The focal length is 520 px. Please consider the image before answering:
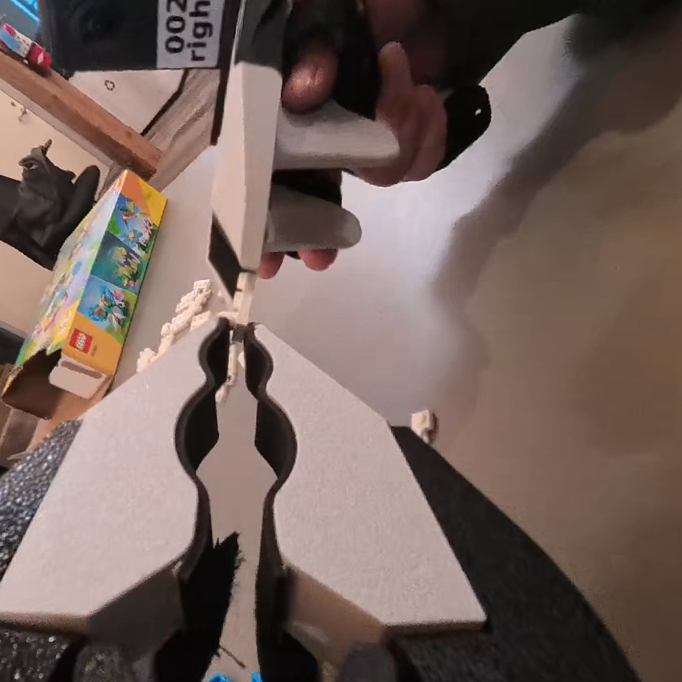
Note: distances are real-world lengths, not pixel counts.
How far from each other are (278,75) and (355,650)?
0.16 meters

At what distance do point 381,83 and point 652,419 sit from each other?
148 millimetres

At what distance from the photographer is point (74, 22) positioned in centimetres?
21.0

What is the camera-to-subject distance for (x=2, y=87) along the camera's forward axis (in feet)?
13.95

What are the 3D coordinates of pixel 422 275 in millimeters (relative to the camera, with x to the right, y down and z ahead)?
(35, -30, 269)

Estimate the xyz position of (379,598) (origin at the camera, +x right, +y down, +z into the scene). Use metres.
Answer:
(0.004, 0.033, 0.067)

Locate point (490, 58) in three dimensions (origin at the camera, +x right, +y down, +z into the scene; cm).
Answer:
(6.1, -12.4, 26.1)

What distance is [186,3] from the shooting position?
22.8cm

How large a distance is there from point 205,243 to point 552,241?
0.33m

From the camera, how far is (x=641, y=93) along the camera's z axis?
0.785 feet

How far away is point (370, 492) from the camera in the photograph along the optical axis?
0.273 feet

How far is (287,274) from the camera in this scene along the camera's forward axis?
13.95 inches

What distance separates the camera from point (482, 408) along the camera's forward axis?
0.21 metres

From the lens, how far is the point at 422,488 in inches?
3.38

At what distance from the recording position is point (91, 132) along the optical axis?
3.27 m
